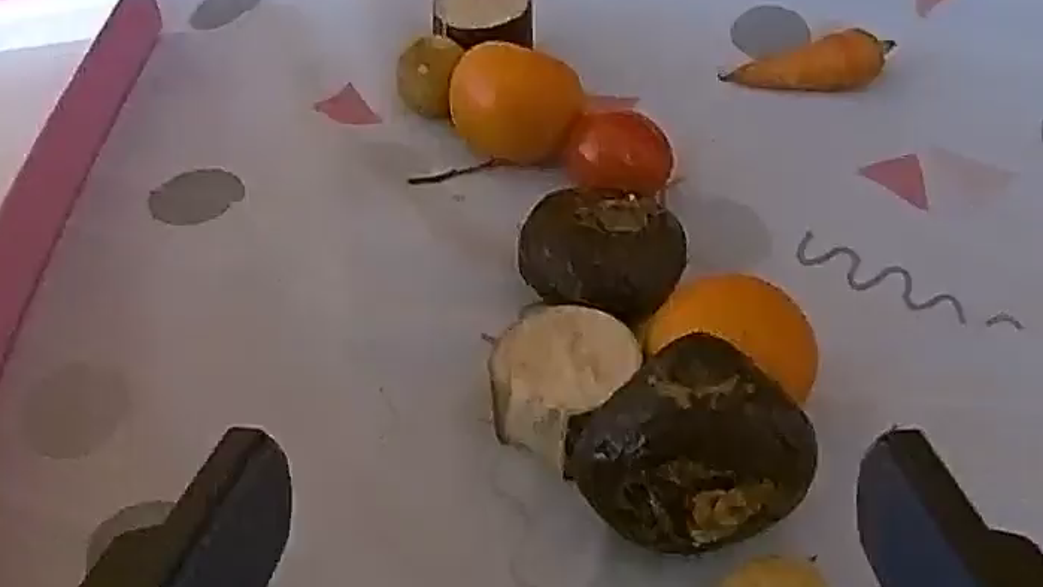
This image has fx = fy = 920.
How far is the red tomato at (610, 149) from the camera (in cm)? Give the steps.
Physical size: about 3.2 cm
Edge pixels: (564, 145), (672, 156)
Apparent size = sqrt((672 - 564)^2 + (156 - 145)^2) = 109 px
Depth = focal length * physical size / apparent size = 920 * 3.2 / 109 = 27.0 cm
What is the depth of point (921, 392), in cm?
21.9
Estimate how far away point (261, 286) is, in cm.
24.1
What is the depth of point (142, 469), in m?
0.194
